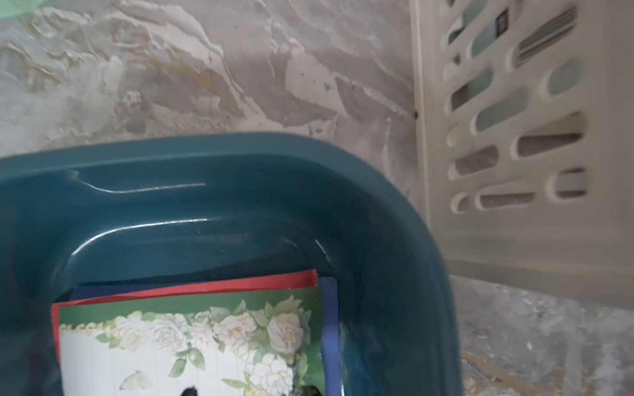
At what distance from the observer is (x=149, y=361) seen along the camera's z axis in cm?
11.8

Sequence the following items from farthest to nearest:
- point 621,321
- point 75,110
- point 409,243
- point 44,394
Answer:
point 621,321 > point 75,110 > point 44,394 > point 409,243

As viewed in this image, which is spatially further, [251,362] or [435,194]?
[435,194]

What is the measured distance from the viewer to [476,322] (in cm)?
15.9

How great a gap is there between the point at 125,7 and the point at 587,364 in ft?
0.88

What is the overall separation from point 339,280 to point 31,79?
0.591 ft

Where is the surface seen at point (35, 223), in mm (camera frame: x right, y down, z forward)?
(-107, 9, 101)

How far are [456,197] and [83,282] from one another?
0.16 metres

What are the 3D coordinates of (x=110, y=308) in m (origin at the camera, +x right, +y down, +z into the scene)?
(-0.088, 0.044, 0.117)

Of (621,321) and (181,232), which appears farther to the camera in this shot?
(621,321)

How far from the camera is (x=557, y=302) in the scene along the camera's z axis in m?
0.17

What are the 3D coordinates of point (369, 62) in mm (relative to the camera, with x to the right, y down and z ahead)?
(23, -60, 165)

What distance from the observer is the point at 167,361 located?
119mm

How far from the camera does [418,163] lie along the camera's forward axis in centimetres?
16.2

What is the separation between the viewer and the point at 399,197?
0.09 m

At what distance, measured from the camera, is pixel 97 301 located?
11.8cm

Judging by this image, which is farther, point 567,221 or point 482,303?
point 482,303

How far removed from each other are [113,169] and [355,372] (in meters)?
0.12

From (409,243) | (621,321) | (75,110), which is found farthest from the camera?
(621,321)

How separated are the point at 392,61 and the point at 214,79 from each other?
8.6 cm

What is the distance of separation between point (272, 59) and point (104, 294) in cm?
13.0

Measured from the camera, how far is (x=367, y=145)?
0.527ft

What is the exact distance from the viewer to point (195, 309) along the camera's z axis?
0.12m
